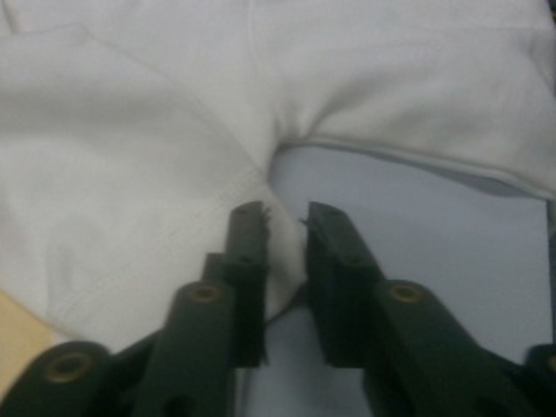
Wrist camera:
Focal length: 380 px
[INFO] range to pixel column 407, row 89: 13 cm
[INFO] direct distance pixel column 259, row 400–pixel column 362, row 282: 5 cm
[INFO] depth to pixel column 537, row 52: 14 cm
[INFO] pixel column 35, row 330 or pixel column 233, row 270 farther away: Pixel column 35, row 330
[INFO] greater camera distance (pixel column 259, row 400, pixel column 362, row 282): Pixel column 259, row 400
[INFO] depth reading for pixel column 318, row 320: 8 cm
